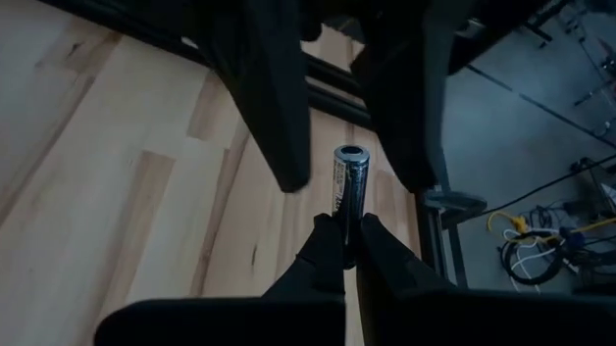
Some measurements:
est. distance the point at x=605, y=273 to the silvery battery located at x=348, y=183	2669 mm
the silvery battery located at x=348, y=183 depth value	92 mm
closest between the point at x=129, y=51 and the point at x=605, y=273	the point at x=129, y=51
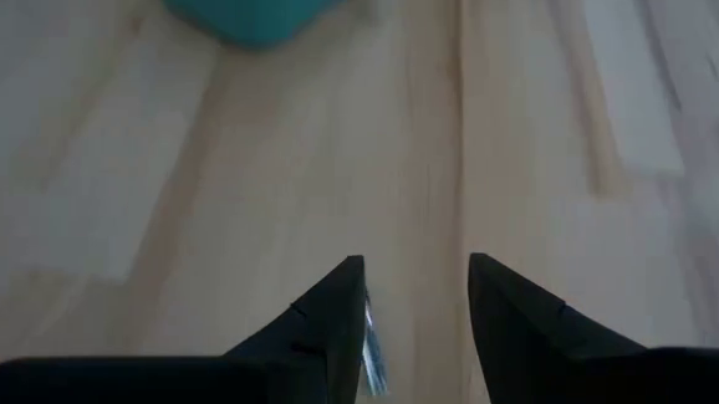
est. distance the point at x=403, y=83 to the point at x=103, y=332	183 mm
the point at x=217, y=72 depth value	215 mm
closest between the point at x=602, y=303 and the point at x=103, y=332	the point at x=103, y=332
